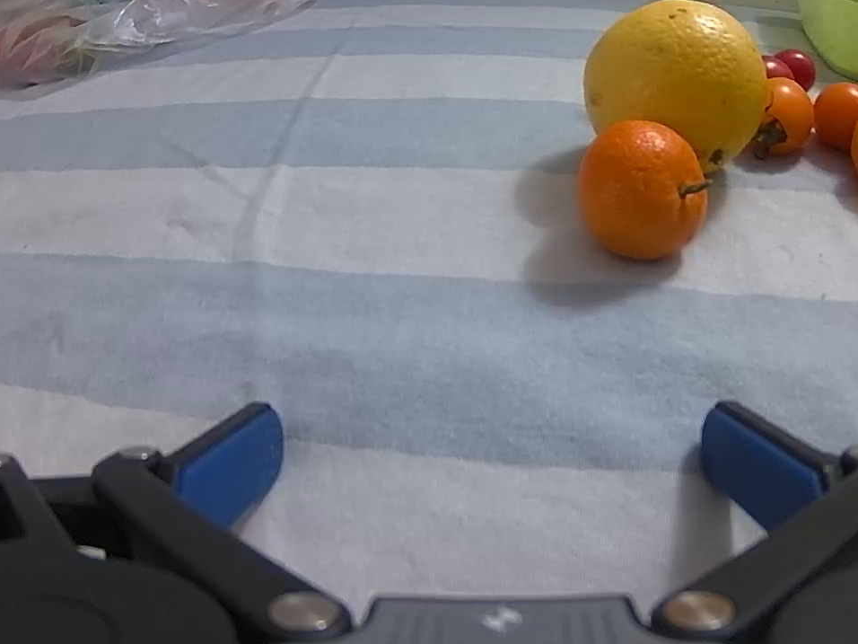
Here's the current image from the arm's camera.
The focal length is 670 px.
**To turn away from the big round yellow citrus fruit at [675, 80], should the wrist camera pan right or left?
A: left
B: right**
A

**Which side of the image, right or left, is nearer to the big round yellow citrus fruit at [675, 80]?
A: right
B: left**
A

